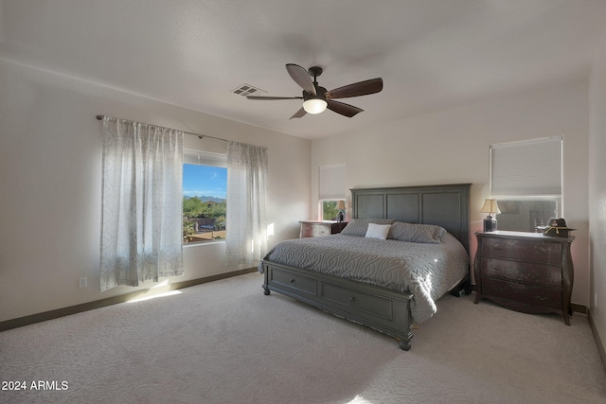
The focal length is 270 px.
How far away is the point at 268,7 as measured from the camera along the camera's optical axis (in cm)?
206

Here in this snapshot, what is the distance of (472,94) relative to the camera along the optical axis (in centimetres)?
367

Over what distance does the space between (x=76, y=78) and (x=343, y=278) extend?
3.98 m

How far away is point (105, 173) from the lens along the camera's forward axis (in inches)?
135

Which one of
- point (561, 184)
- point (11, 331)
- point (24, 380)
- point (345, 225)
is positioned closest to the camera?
point (24, 380)

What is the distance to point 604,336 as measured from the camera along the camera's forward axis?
2.16 meters

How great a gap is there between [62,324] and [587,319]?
5.86 m

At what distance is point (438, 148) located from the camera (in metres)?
4.39

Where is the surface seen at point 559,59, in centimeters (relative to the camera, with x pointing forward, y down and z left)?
(277, -148, -266)

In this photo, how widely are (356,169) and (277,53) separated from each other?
3219 mm

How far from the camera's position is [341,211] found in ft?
18.5

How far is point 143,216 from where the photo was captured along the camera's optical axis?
12.1 ft

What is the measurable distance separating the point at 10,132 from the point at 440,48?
4.54 meters

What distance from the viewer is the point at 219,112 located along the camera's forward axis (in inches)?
174

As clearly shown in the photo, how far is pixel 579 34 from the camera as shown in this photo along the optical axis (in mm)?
2359

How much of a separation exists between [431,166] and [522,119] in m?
1.29

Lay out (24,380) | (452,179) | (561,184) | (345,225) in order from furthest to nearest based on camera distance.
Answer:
1. (345,225)
2. (452,179)
3. (561,184)
4. (24,380)

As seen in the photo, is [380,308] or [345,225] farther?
[345,225]

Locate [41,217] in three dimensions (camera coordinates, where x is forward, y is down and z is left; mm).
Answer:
(3037, 173, 2982)

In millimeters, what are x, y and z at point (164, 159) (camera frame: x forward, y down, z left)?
(3941, -630, 2050)

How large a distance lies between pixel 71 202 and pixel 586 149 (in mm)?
6260

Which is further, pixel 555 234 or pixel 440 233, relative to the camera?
pixel 440 233

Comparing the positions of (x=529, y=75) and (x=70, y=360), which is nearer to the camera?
(x=70, y=360)
